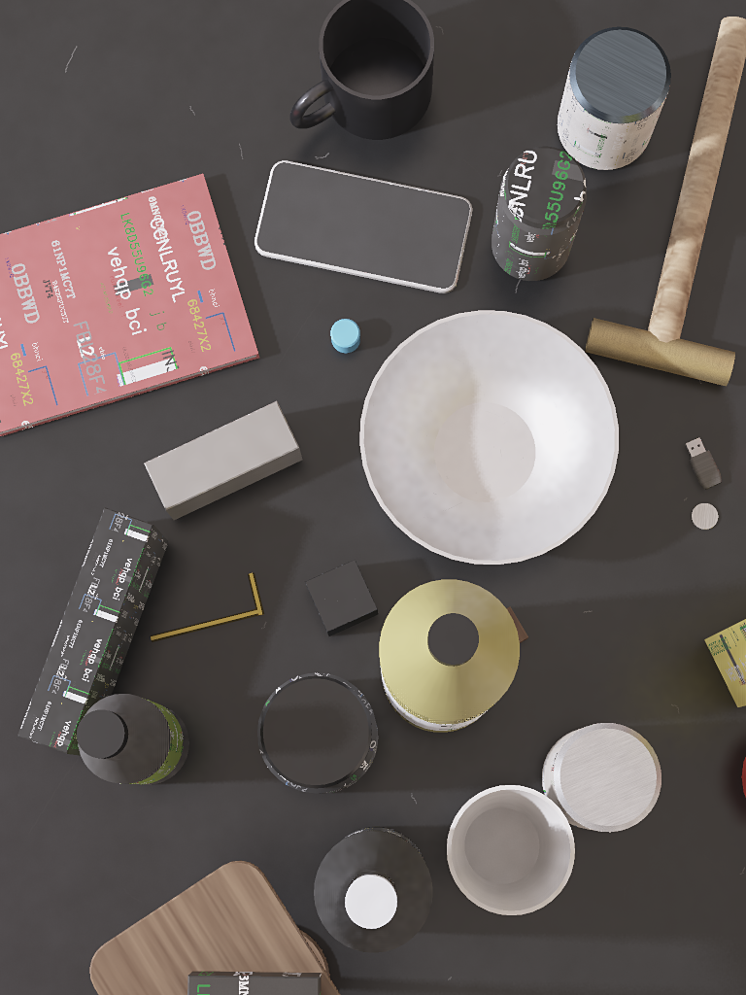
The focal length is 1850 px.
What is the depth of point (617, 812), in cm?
126.1
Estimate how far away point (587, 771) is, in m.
1.265
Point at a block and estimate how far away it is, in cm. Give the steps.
Location: (223, 461)
Edges: (157, 492), (290, 430)
Size in the image = sqrt((290 - 157)^2 + (492 - 430)^2) = 147 px
Actual size ≈ 10.8 cm
Depth = focal length * actual size / size in the image = 1850 * 10.8 / 147 = 135.9 cm
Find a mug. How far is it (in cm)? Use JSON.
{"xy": [372, 65], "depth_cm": 145.9}
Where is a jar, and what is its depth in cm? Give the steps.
Location: (318, 734)
Edges: (257, 733), (377, 733)
Size in the image = 377 - 257 = 120 px
Actual size ≈ 8.3 cm
Depth = focal length * actual size / size in the image = 1850 * 8.3 / 120 = 128.0 cm
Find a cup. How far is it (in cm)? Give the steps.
Location: (510, 850)
Edges: (510, 785), (510, 914)
Size in the image = 914 - 785 = 129 px
Actual size ≈ 8.7 cm
Depth = focal length * actual size / size in the image = 1850 * 8.7 / 129 = 124.8 cm
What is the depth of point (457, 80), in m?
1.461
